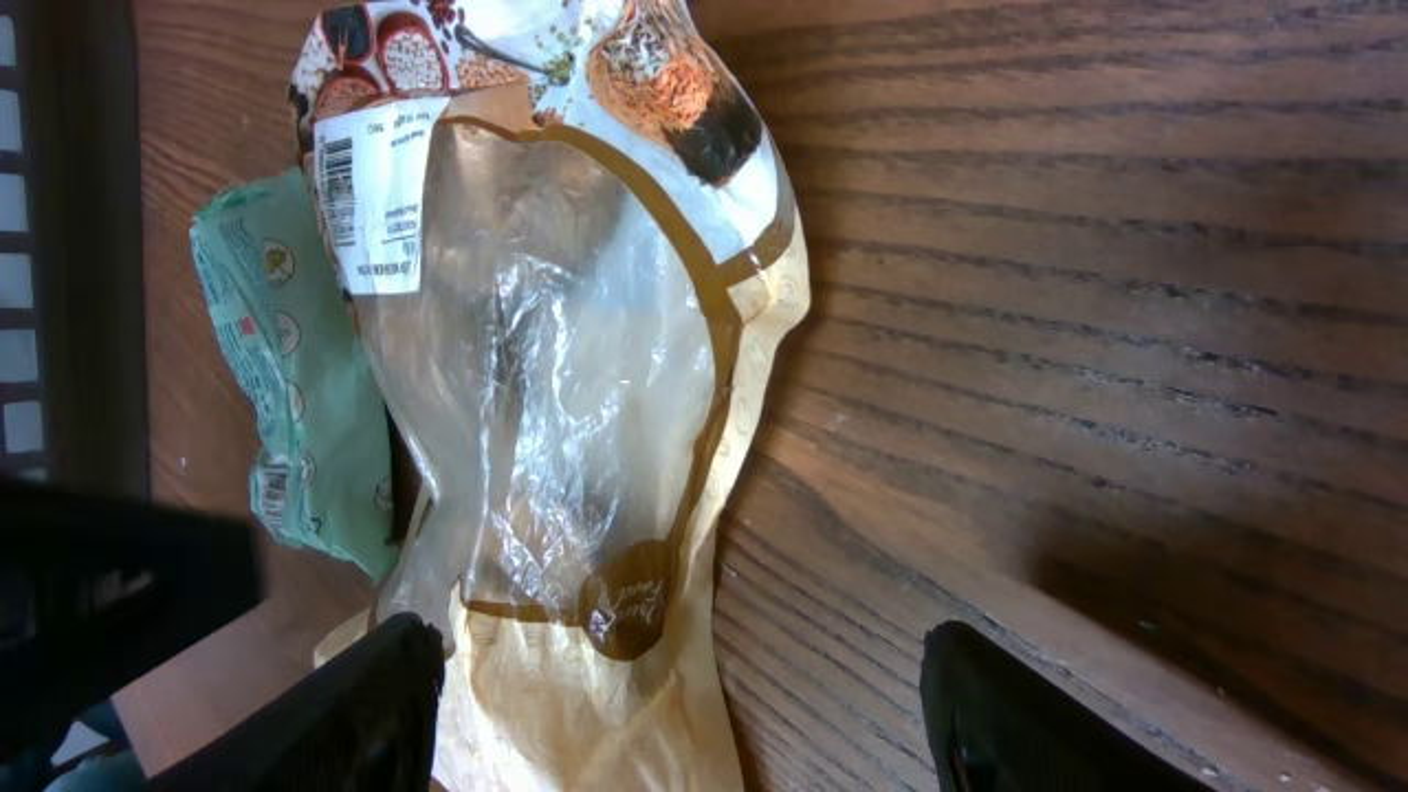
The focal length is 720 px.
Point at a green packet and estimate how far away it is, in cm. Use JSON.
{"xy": [320, 474], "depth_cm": 20.2}
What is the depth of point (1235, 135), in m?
0.09
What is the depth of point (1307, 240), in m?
0.08
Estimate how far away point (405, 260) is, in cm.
14.3
